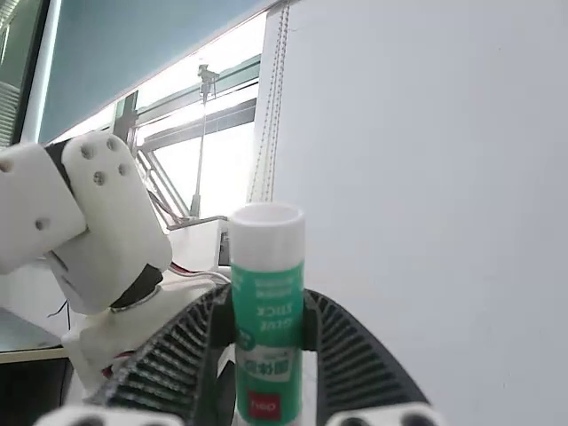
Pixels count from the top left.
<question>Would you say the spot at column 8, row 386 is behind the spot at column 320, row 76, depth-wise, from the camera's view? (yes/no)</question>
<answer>yes</answer>
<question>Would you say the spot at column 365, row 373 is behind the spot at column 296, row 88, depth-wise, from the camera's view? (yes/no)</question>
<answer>no</answer>
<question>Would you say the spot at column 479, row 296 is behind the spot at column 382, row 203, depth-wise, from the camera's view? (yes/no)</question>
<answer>no</answer>
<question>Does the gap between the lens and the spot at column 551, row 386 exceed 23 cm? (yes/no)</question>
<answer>yes</answer>
